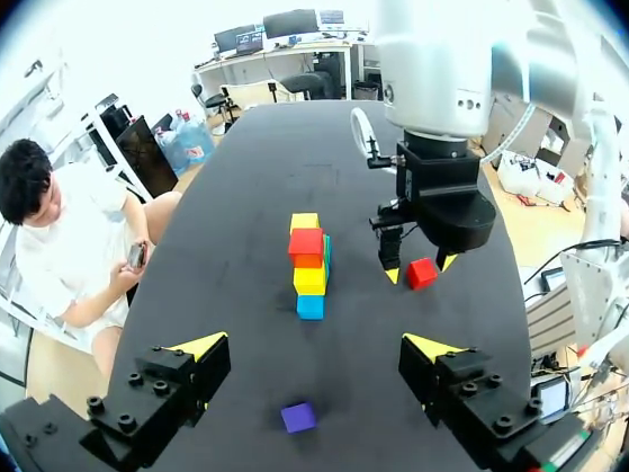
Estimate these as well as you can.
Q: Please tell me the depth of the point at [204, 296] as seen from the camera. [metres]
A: Approx. 0.329 m
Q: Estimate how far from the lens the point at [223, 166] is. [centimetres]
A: Approx. 52.5 cm
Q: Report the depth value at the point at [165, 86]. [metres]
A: Approx. 1.741 m
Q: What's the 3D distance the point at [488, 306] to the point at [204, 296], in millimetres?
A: Approx. 435 mm
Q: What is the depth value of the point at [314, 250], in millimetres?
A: Approx. 221 mm
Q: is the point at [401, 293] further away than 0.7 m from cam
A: No
